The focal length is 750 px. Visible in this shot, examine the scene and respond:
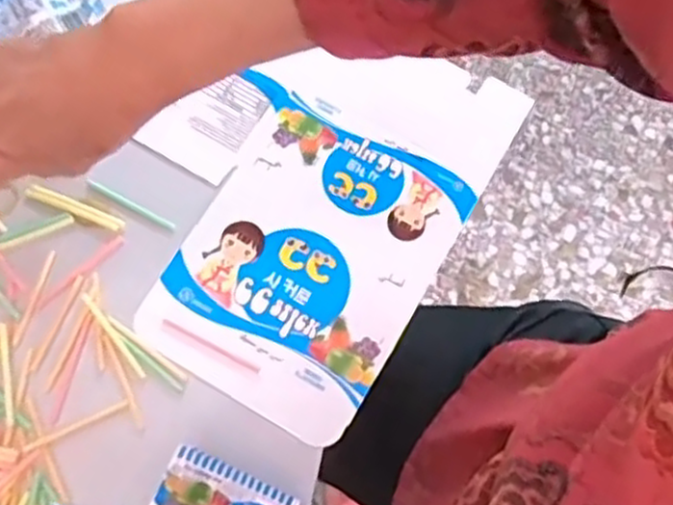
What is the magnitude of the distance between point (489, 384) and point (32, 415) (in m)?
0.295

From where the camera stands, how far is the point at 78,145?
368 mm

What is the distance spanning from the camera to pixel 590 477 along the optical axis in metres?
0.342

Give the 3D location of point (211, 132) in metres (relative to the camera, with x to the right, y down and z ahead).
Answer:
(-0.080, -0.076, 0.477)

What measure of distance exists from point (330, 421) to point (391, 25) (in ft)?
0.709

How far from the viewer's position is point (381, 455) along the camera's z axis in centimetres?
61.6

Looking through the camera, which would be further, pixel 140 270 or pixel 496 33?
pixel 140 270

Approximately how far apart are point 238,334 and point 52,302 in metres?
0.109

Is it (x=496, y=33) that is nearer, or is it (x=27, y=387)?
(x=496, y=33)

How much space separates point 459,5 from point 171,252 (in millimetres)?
223

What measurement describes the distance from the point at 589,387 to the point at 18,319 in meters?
0.318

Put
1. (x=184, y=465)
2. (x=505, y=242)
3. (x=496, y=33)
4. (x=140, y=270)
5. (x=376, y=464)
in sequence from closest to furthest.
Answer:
(x=496, y=33) → (x=184, y=465) → (x=140, y=270) → (x=376, y=464) → (x=505, y=242)

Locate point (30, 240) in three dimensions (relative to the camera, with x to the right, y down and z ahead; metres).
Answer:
(-0.182, -0.007, 0.444)

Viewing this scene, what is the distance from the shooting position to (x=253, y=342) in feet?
1.420

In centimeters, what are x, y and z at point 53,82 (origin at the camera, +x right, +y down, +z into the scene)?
(-13.2, -7.9, 34.9)

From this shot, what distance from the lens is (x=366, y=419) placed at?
62.5 cm

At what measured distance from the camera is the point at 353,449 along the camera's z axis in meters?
0.620

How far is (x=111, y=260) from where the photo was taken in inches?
17.41

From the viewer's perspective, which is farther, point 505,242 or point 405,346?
point 505,242

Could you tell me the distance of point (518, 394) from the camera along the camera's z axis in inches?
19.75

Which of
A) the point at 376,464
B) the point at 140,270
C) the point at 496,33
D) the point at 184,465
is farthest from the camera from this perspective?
the point at 376,464

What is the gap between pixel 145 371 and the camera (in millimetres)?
423

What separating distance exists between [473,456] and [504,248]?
714 mm
